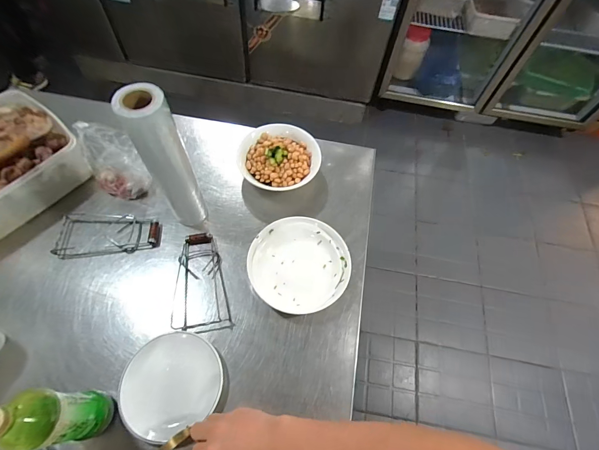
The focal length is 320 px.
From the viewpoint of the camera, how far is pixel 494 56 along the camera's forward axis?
166.5cm

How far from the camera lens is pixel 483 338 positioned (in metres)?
1.373

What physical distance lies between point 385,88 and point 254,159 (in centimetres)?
137.6

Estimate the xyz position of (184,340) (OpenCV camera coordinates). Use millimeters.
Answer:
(-199, 200, 556)

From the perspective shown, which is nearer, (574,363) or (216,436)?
(216,436)

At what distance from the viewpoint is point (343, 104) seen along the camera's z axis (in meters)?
1.816

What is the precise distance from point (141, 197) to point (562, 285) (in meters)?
1.783

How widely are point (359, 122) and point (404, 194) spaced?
494mm

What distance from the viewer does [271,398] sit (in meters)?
0.540

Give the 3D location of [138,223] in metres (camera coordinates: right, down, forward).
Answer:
(-0.342, -0.003, 0.682)

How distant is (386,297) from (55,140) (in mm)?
1280

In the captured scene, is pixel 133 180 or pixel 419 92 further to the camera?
pixel 419 92

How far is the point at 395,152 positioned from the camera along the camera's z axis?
6.069 ft

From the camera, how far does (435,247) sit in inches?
62.15

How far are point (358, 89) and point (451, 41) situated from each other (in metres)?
0.528

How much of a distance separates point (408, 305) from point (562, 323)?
67.3cm

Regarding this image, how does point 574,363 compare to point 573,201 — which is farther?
point 573,201

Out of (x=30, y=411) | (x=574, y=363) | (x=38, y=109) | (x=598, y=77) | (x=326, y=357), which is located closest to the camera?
(x=30, y=411)

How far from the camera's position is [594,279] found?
149.4cm

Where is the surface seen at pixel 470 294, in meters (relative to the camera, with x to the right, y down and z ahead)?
(0.784, 0.319, 1.467)

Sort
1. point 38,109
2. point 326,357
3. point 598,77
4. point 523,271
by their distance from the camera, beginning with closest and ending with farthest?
1. point 326,357
2. point 38,109
3. point 523,271
4. point 598,77

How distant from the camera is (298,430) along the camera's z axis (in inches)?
15.12

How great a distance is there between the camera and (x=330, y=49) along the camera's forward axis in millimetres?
1625
